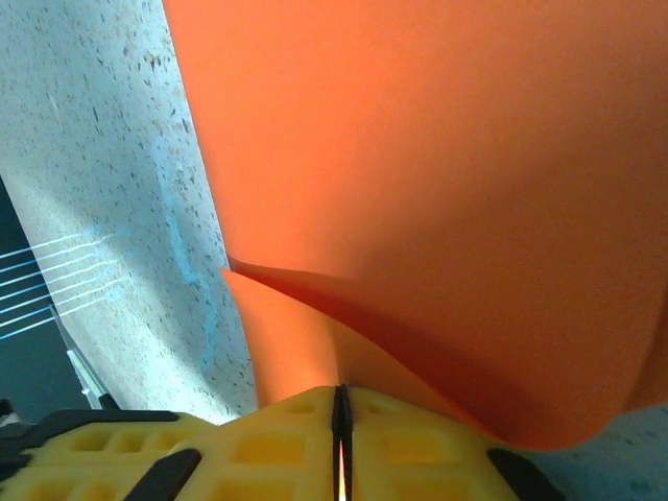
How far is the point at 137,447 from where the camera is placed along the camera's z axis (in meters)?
0.117

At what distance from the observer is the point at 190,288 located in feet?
0.477

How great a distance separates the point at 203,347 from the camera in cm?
15.7

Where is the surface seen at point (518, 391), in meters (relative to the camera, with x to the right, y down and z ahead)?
(0.027, 0.021, 0.061)

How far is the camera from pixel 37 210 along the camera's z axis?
1.134 ft

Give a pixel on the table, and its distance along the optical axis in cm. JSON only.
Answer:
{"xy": [124, 157], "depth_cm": 14.6}

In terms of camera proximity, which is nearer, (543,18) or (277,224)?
(543,18)

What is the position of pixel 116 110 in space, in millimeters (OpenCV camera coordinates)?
(-73, -48, 136)

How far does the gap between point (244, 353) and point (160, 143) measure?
0.227 ft

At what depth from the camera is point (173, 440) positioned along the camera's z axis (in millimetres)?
120

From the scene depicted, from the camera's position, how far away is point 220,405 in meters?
0.169

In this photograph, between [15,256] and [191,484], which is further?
[15,256]

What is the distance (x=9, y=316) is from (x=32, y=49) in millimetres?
491

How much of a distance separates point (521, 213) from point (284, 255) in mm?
54

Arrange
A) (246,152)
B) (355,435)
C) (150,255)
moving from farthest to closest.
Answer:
(150,255) > (246,152) > (355,435)

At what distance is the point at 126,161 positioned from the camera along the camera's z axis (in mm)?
146

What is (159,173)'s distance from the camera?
12.9 centimetres

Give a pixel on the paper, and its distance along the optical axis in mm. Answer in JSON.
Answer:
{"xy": [438, 177], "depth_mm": 57}

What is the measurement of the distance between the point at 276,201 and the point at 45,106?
0.186m
